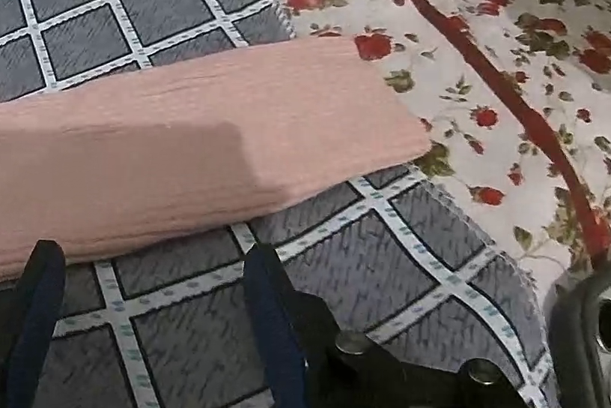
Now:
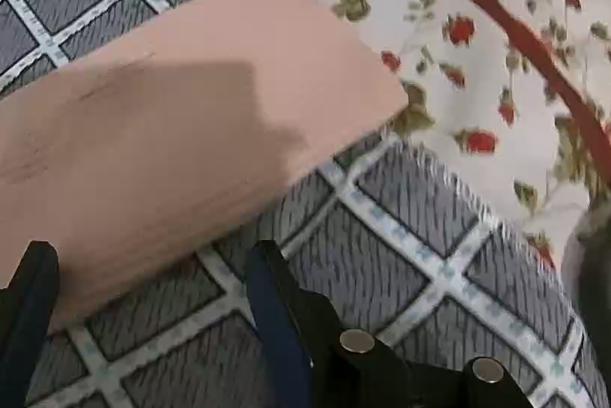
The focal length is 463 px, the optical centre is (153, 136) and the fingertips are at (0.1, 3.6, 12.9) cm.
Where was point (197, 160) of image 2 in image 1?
[248, 158]
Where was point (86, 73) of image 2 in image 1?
[164, 77]
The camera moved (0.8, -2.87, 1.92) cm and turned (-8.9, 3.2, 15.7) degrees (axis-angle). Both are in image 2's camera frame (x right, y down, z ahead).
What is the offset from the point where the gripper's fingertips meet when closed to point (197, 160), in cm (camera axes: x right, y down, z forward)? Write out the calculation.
In image 1: (248, 158)
Lens distortion: small
With the camera's turn undone = (248, 158) rotated by (8.9, -3.2, -15.7) degrees = (215, 64)
Shift in y = 64 − 160 = -96 px
Pixels from centre = 64 − 136 = -72 px
Depth = (focal length × move down − pixels from centre × move ahead) / shift = (463 × (-2.87) − (-72) × 1.92) / (-96) = (-1328.81 − (-138.24)) / (-96) = -1190.57 / (-96) = 12.4 cm
Right of the camera = (x − centre x) × depth / focal length = (197 − 153) × 12.4 / 463 = 1.2 cm
Down from the camera = (y − centre y) × depth / focal length = (160 − 136) × 12.4 / 463 = 0.6 cm
Offset = (right, down, depth) − fingertips = (1.2, 0.6, 12.4) − (0.1, 3.6, 12.9) = (1.1, -3.0, -0.5) cm
Would closing now pinch that exact spot? no
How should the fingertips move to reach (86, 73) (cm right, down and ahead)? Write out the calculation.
In image 1: (164, 77)
Lens distortion: small
With the camera's turn undone = (164, 77) rotated by (8.9, -3.2, -15.7) degrees = (111, 5)
Shift in y = 5 − 73 = -68 px
Pixels from centre = 5 − 136 = -131 px
Depth = (focal length × move down − pixels from centre × move ahead) / shift = (463 × (-2.87) − (-131) × 1.92) / (-68) = (-1328.81 − (-251.52)) / (-68) = -1077.29 / (-68) = 15.8 cm
Right of the camera = (x − centre x) × depth / focal length = (86 − 153) × 15.8 / 463 = -2.3 cm
Down from the camera = (y − centre y) × depth / focal length = (73 − 136) × 15.8 / 463 = -2.1 cm
Offset = (right, down, depth) − fingertips = (-2.3, -2.1, 15.8) − (0.1, 3.6, 12.9) = (-2.4, -5.7, 2.9) cm
Would closing now pinch that exact spot? no
